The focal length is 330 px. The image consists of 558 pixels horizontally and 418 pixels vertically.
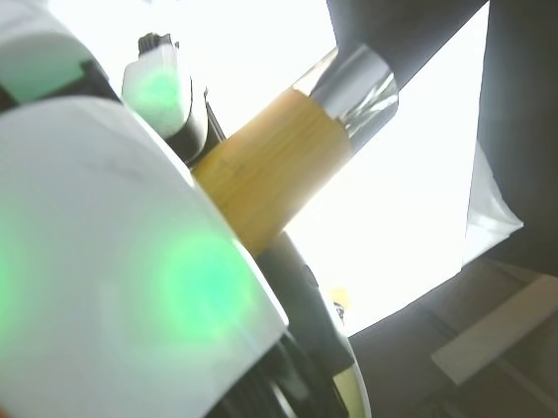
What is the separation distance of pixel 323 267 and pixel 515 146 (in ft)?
1.245

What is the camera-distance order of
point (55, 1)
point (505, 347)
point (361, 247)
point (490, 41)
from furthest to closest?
point (505, 347)
point (361, 247)
point (490, 41)
point (55, 1)

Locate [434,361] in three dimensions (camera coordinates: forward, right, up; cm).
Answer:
(177.0, 88.4, -86.3)

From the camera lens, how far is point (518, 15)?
41.9 cm

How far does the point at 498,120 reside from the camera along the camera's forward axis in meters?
0.526

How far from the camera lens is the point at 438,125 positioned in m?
0.501

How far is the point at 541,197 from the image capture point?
576 millimetres

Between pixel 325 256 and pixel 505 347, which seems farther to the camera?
pixel 505 347

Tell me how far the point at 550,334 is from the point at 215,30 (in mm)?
2218

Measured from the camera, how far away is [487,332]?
1.743 metres

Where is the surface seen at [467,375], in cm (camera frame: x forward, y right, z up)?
(166.7, 101.9, -89.7)

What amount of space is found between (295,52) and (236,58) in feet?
0.214

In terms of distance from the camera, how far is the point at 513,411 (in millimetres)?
1580

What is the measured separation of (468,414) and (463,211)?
1663 mm

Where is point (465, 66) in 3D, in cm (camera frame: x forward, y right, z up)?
(46.1, 26.0, 19.9)

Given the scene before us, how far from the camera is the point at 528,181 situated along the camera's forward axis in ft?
1.867

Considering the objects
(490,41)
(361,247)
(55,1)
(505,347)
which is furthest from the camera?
(505,347)

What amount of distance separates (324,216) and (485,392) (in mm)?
1859

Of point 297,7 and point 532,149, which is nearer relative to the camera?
point 297,7

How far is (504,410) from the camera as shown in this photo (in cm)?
159.9

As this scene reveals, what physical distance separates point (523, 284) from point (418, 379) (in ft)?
2.728

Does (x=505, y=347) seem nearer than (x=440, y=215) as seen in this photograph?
No

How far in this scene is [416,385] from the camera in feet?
5.988
